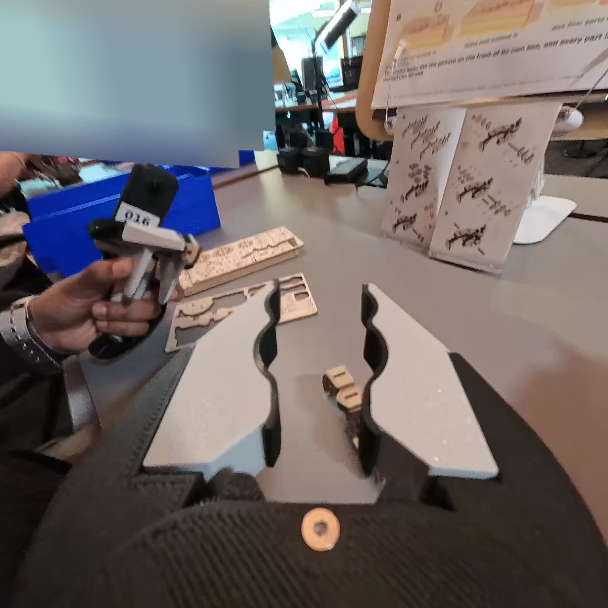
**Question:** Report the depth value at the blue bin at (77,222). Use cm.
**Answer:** It's 49.1 centimetres away.

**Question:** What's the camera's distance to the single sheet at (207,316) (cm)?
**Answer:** That's 37.7 centimetres.

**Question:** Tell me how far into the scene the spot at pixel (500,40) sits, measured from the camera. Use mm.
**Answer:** That's 325 millimetres.

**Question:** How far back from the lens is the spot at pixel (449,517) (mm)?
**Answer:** 49 millimetres, roughly.

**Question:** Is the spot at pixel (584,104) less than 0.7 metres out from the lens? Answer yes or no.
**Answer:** Yes

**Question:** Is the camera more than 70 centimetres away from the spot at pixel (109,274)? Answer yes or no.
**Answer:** No

